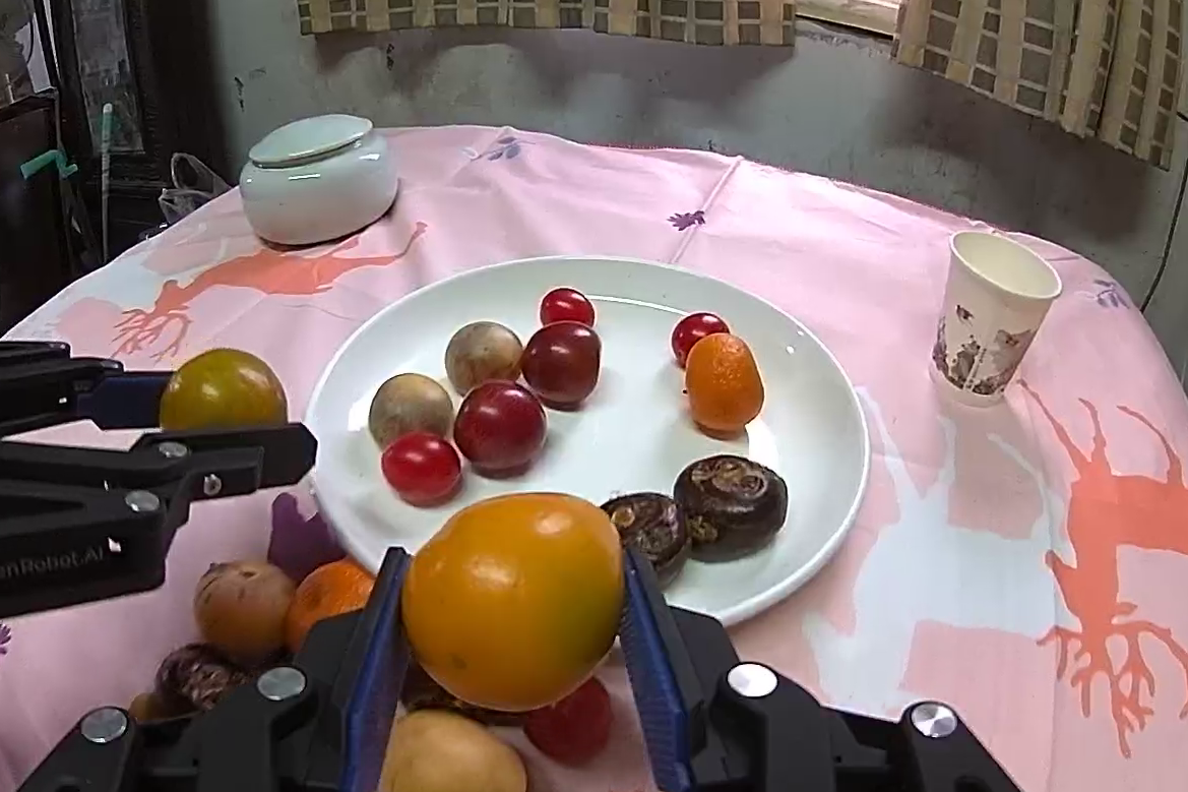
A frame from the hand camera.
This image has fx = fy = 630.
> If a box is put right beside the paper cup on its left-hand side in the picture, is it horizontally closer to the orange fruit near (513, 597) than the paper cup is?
Yes.
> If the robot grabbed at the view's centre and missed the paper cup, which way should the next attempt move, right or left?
Right.
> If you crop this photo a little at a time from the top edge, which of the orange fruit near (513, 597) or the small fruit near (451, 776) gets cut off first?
The orange fruit.
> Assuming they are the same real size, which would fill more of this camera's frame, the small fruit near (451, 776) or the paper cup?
The small fruit.
